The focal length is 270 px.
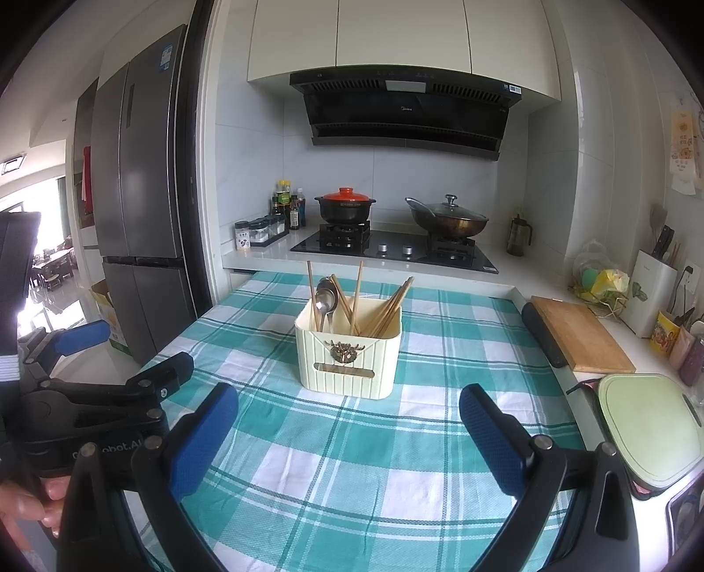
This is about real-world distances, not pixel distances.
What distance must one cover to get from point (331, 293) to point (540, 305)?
548 millimetres

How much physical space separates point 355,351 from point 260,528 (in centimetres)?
28.3

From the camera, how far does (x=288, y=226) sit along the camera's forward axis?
4.171 ft

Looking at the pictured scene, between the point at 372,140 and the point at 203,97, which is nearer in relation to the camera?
the point at 203,97

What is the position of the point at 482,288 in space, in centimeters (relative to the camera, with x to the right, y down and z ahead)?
(42.6, -4.9, 77.6)

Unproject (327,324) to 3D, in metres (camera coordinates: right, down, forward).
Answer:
(-0.037, 0.037, 0.492)

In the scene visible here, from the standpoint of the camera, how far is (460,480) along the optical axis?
0.29 m

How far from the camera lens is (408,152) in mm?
1147

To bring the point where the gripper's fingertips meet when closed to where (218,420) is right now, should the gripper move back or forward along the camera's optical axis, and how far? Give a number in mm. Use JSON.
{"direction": "back", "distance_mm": 33}

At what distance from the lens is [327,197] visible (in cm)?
103.3

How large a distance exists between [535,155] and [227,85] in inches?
53.07

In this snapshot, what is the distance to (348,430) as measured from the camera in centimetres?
37.8

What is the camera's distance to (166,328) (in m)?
1.13

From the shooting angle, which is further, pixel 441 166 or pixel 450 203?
pixel 441 166

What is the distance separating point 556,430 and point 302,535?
437mm

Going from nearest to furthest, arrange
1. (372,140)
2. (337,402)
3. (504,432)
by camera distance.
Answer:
(504,432) → (337,402) → (372,140)

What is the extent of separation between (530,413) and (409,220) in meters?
1.11

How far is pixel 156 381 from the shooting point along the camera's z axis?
0.11m

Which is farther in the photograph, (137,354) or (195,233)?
(137,354)

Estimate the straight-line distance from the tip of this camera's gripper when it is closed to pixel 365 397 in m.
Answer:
0.33

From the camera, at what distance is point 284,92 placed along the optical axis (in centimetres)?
99.8

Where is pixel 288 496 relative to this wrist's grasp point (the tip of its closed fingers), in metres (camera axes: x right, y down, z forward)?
(-0.075, 0.206, 0.143)

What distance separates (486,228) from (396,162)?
0.56 metres

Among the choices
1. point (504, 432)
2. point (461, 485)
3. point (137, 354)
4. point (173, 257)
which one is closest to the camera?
point (504, 432)

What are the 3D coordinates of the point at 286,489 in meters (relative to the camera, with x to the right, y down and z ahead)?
(-0.078, 0.238, 0.281)

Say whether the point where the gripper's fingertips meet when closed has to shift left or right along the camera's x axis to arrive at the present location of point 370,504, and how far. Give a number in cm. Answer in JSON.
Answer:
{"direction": "right", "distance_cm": 2.7}

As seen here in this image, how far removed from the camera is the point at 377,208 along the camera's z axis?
1.30 metres
